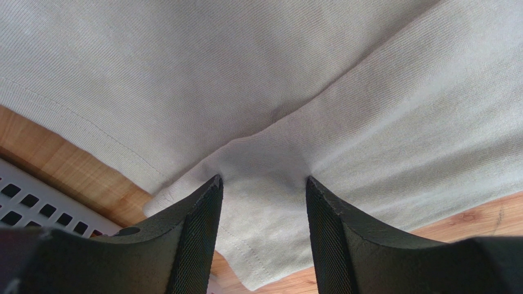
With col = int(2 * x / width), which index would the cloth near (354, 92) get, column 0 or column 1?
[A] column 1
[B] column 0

A

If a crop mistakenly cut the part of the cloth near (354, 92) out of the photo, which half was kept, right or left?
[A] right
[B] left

B

